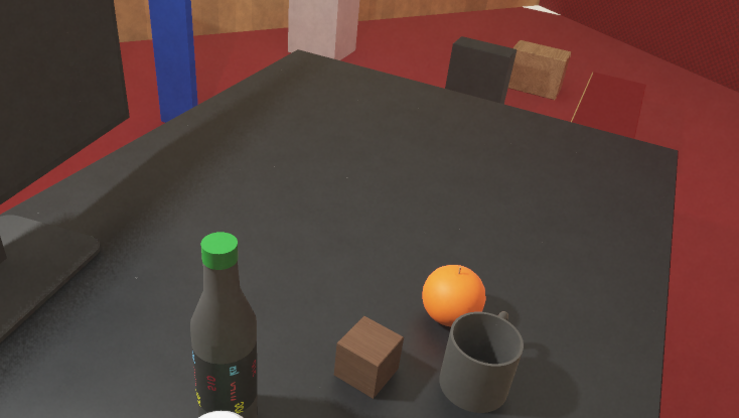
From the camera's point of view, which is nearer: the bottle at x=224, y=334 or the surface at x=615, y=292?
The bottle at x=224, y=334.
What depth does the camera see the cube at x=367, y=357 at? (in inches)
Approximately 26.0 inches.
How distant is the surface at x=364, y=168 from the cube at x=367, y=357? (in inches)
Approximately 19.3 inches.
